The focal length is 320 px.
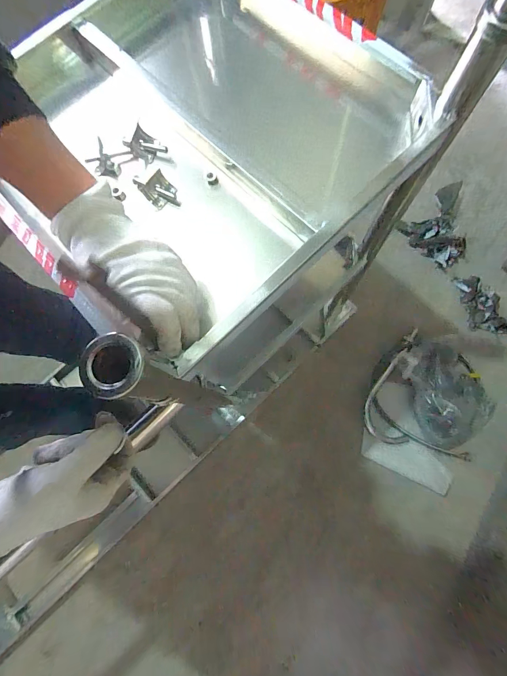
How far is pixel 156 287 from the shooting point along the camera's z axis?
24.9 centimetres

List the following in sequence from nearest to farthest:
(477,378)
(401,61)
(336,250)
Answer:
(401,61) → (336,250) → (477,378)

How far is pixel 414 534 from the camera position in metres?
0.905

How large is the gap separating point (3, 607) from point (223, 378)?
0.884m

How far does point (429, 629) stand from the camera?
838mm

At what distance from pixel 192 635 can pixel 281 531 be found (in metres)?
0.306

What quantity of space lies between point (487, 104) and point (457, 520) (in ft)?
4.501

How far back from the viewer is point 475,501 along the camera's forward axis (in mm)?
867

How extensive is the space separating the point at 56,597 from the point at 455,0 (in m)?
2.613

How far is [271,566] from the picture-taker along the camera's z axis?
83.3 centimetres

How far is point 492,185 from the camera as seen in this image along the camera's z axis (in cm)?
105.7

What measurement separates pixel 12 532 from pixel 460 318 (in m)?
1.093

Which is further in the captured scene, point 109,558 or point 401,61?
point 109,558

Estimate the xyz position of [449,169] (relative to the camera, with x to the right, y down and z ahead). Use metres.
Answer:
(0.666, -0.575, 1.085)

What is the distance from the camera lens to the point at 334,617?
824 millimetres

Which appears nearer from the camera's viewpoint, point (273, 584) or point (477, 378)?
point (273, 584)

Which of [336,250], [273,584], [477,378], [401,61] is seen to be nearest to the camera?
[401,61]

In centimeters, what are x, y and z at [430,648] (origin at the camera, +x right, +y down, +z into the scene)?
(44.5, 77.7, 79.9)

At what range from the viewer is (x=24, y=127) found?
0.231 meters

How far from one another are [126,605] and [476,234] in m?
1.468

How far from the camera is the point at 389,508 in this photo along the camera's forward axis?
927 mm

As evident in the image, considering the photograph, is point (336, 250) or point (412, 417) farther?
point (412, 417)

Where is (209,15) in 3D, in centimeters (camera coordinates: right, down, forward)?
(-6.2, -45.3, 45.0)
